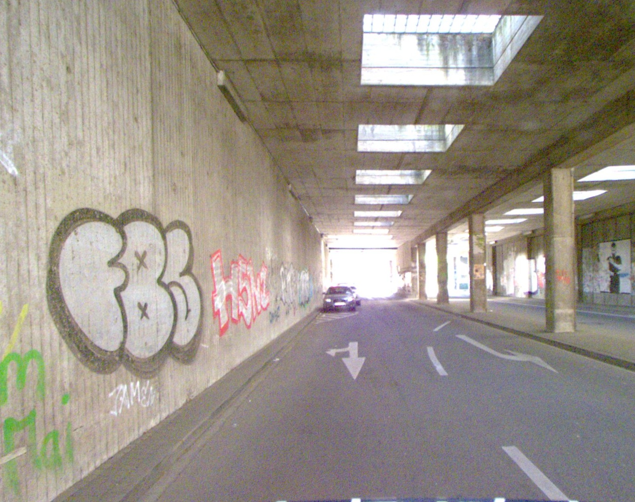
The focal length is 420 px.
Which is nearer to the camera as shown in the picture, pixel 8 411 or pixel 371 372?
pixel 8 411

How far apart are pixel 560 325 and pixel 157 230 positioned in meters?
9.42

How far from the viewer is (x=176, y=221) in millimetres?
5411

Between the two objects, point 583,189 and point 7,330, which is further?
point 583,189

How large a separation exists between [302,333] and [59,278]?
435 inches

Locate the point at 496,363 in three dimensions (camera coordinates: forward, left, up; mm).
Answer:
(7751, -3476, -2168)

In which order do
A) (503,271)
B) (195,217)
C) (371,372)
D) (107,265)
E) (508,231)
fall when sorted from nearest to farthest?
(107,265) < (195,217) < (371,372) < (508,231) < (503,271)

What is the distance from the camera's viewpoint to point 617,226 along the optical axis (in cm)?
2025

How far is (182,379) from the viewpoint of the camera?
5.31 m

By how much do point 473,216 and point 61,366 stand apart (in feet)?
53.7

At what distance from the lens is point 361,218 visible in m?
22.4

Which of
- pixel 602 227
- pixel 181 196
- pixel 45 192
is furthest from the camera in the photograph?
pixel 602 227

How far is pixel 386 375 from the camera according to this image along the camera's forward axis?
7346 mm

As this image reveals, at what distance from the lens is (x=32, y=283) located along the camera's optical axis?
301 centimetres

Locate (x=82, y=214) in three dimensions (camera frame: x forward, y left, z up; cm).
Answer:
(363, 185, 27)

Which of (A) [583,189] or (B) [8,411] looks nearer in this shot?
(B) [8,411]

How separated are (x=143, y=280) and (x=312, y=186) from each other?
10.9m

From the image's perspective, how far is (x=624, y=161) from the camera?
452 inches

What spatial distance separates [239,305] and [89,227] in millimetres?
4558

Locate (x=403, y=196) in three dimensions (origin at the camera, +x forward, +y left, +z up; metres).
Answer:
(16.39, -3.40, 2.07)

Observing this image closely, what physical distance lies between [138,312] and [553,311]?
31.2ft

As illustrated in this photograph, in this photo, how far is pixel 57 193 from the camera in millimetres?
3347

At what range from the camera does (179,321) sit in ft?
17.7
